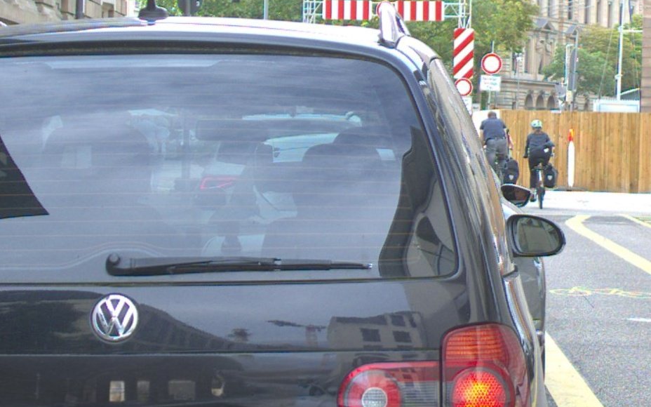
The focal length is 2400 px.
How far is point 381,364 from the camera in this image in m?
4.77

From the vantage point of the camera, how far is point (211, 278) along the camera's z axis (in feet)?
25.5

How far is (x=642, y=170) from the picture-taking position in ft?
194

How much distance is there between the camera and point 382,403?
479cm

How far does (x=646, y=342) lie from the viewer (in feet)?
55.0
